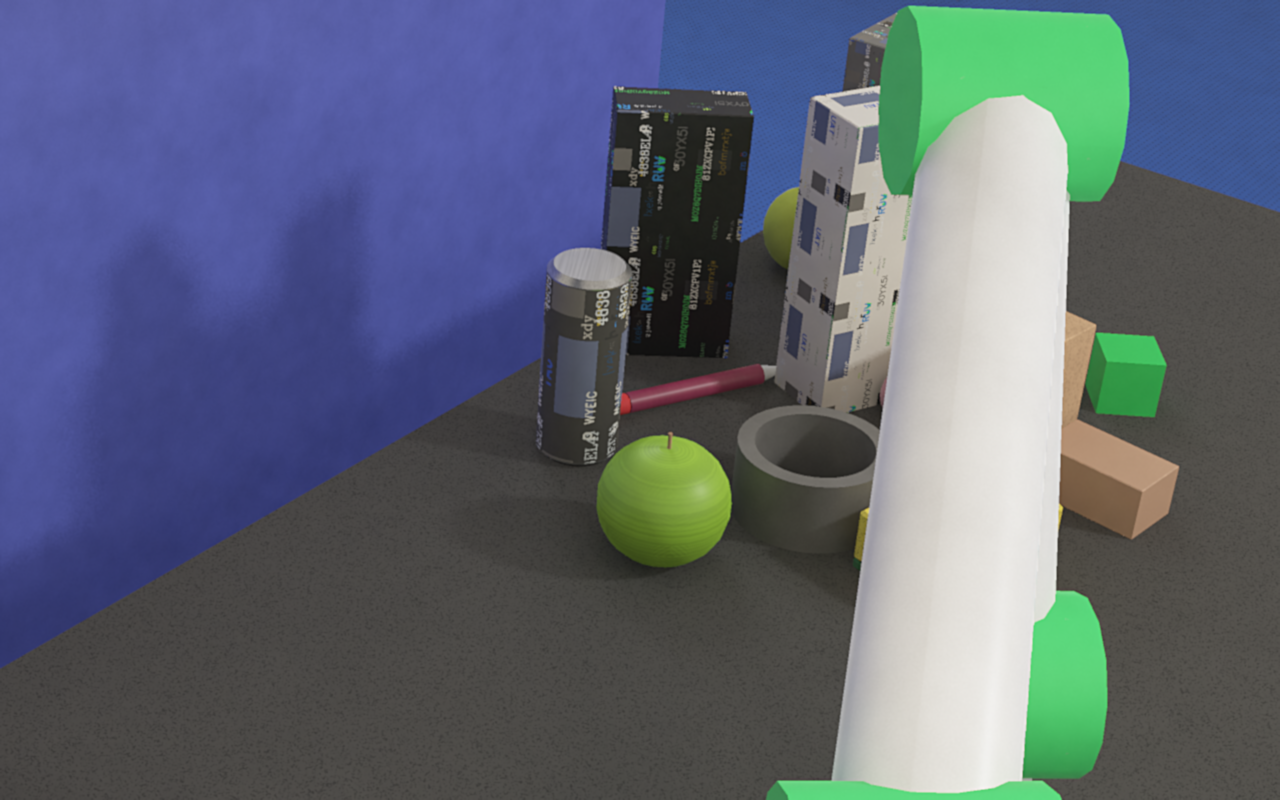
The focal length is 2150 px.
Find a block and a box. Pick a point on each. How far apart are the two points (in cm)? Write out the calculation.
Block: at (1113, 480), depth ≈ 134.7 cm
Box: at (678, 213), depth ≈ 145.7 cm
Difference in the image plane ≈ 32.4 cm
Depth difference = 145.7 - 134.7 = 11.0 cm
Straight-line distance = √(difference in the image plane² + depth difference²) = √(32.4² + 11.0²) = 34.2 cm
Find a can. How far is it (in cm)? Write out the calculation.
Pixel: (583, 356)
Edges: (576, 466), (590, 248)
Span in pixels = √((590 - 576)² + (466 - 248)²) = 218 px
Real span ≈ 14.0 cm
Distance from the camera = focal length · real span / span in pixels = 2150 · 14.0 / 218 = 138.1 cm
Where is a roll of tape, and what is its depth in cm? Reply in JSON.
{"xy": [800, 499], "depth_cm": 129.4}
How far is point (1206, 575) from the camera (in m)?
1.32
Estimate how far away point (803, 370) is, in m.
1.46
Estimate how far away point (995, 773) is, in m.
0.69
